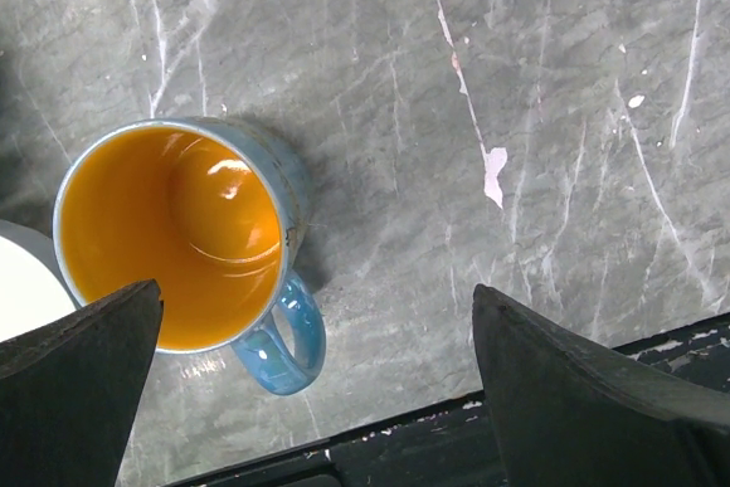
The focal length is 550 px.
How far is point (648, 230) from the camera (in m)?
0.303
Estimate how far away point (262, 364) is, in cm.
21.6
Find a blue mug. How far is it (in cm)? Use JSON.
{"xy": [183, 199], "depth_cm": 29.4}
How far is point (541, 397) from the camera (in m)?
0.098
